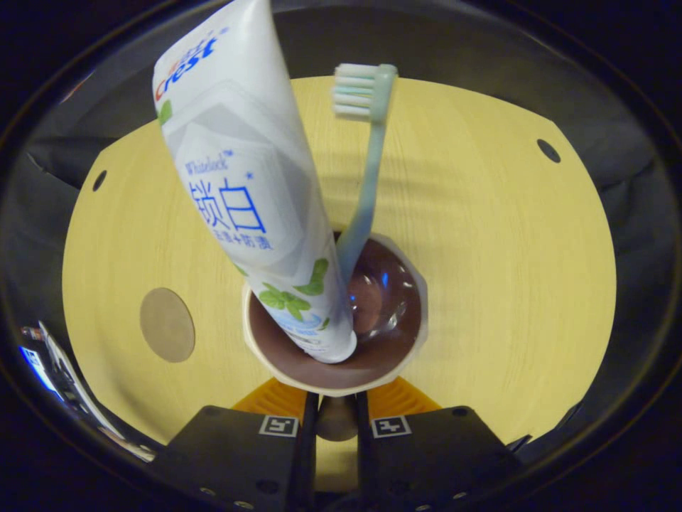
I'd like the distance from the camera to point <154, 270>. Use metres.

About 0.211 meters

Tell me the distance from the camera to the wooden desk at pixel <506, 271>. Use metres.

About 0.205 meters

How much is the distance from point <459, 333> to the round brown coaster at pixel <166, 325>? Use metres.

About 0.310 meters

What depth would a depth sensor at the camera report for point <351, 202>? Use metres.

About 0.222 meters

How long would a straight line from the wooden desk at pixel <506, 271> to point <154, 270> be? Use metres.

About 0.397 meters

